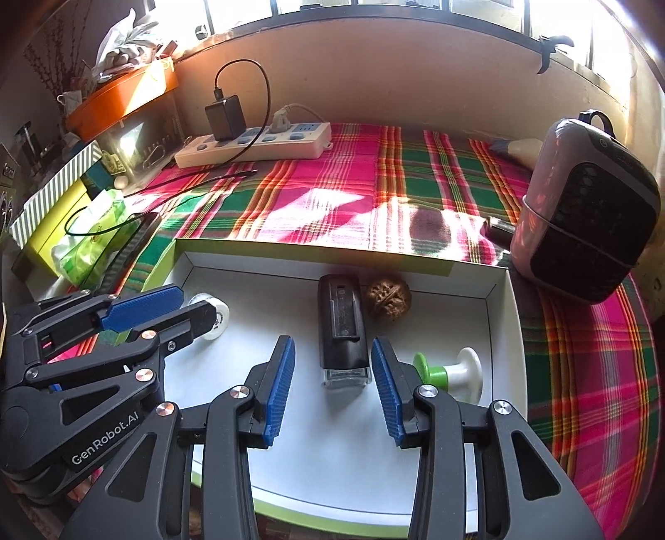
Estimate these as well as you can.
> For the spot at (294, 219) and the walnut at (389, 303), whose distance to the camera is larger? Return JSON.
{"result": "spot at (294, 219)"}
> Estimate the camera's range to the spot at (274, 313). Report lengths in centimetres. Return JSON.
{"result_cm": 16.7}
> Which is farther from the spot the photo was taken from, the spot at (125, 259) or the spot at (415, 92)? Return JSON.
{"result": "spot at (415, 92)"}
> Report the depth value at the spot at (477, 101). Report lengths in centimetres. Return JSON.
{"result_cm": 28.4}
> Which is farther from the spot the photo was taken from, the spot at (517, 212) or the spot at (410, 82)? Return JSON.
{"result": "spot at (410, 82)"}
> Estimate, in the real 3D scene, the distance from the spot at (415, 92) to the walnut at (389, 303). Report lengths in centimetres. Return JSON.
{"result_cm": 36.9}
